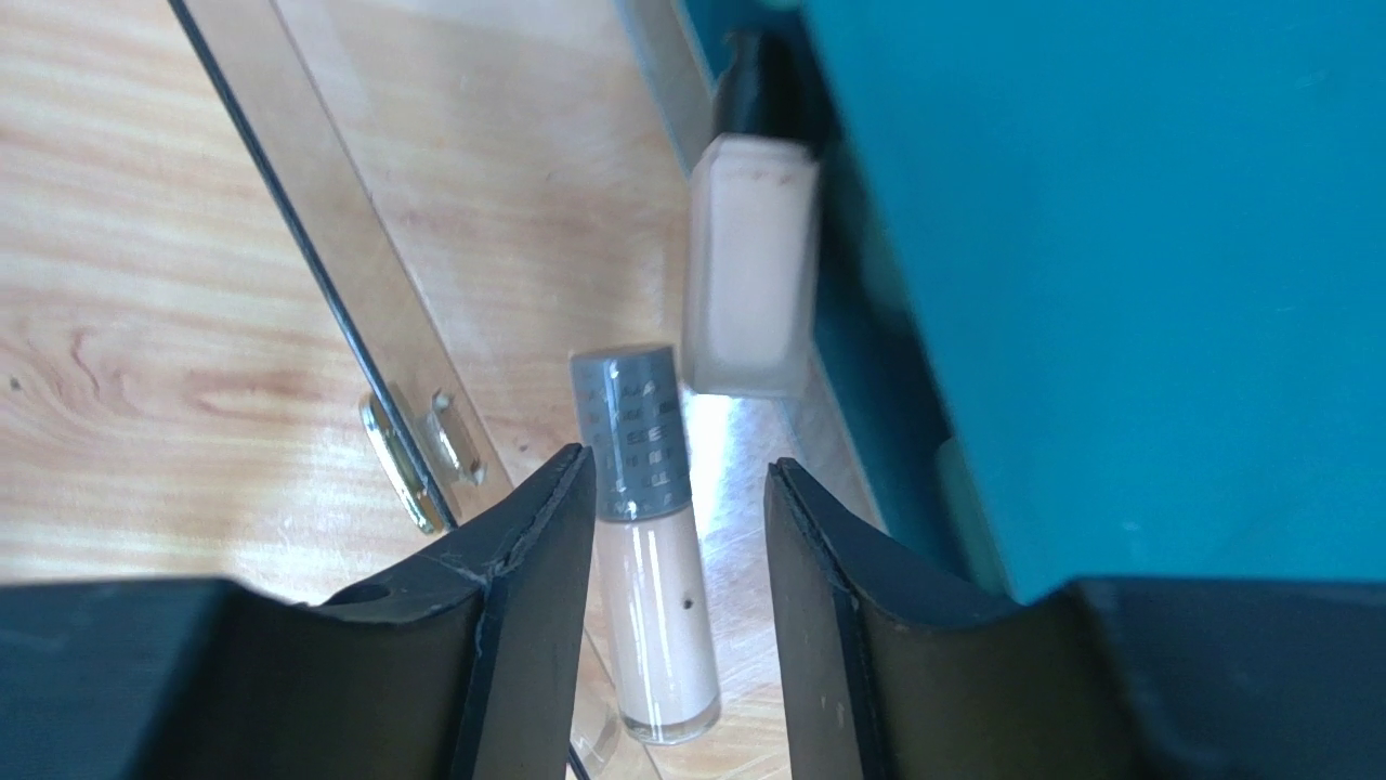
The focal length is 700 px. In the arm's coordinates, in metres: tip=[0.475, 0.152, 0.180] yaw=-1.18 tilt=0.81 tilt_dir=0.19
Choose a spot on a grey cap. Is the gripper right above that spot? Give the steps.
Grey cap: at (637, 441)
Going straight down, the gripper lands at: (656, 441)
Gap right in the picture ≈ -0.005 m
Gap up in the picture ≈ 0.000 m
Picture right, in the arm's axes = (cos(yaw), sin(yaw)) = (cos(-1.18), sin(-1.18)) = (0.381, -0.925)
Picture up, in the arm's axes = (-sin(yaw), cos(yaw)) = (0.925, 0.381)
Move = gap right × picture right + gap up × picture up = -0.005 × (0.381, -0.925) + 0.000 × (0.925, 0.381) = (-0.002, 0.005) m
Goal = tip + move = (0.475, 0.152) + (-0.002, 0.005) = (0.473, 0.157) m
Distance to move = √((-0.002)² + 0.005²) = 0.005 m
Lined up (within 0.02 m)? 0.005 < 0.02, so yes
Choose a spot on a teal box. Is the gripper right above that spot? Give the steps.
Teal box: at (1139, 244)
Going straight down, the gripper lands at: (656, 441)
Gap right in the picture ≈ 0.109 m
Gap up in the picture ≈ 0.048 m
Picture right, in the arm's axes = (cos(yaw), sin(yaw)) = (cos(-1.18), sin(-1.18)) = (0.381, -0.925)
Picture up, in the arm's axes = (-sin(yaw), cos(yaw)) = (0.925, 0.381)
Move = gap right × picture right + gap up × picture up = 0.109 × (0.381, -0.925) + 0.048 × (0.925, 0.381) = (0.086, -0.083) m
Goal = tip + move = (0.475, 0.152) + (0.086, -0.083) = (0.561, 0.069) m
Distance to move = √(0.086² + (-0.083)²) = 0.120 m
Lined up (within 0.02 m)? 0.120 ≥ 0.02, so no
